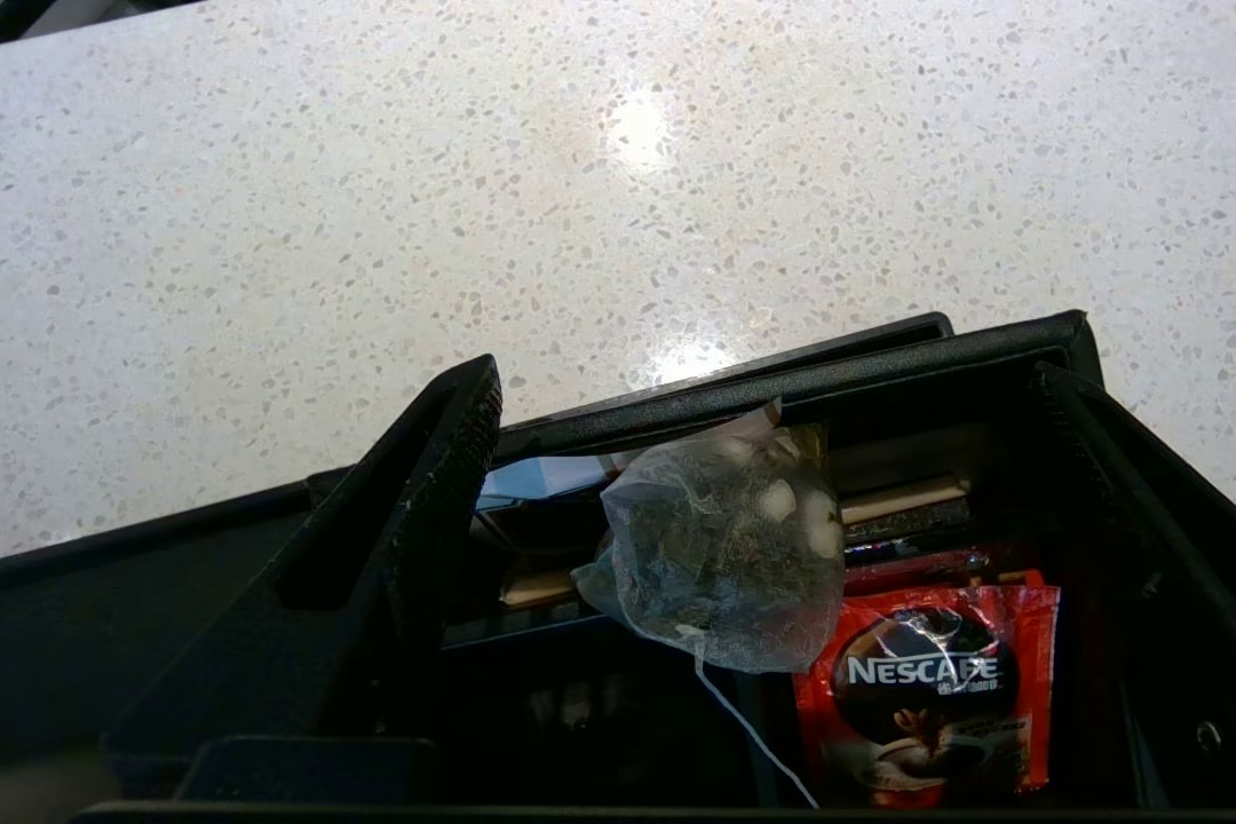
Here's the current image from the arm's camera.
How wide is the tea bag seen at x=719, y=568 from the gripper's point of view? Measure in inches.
1.9 inches

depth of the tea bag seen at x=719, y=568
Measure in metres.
Approximately 0.132 metres.

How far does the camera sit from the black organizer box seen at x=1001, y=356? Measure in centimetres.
It's about 14.6 centimetres away.

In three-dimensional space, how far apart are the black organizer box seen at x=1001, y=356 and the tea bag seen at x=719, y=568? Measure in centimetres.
I get 7.0 centimetres.

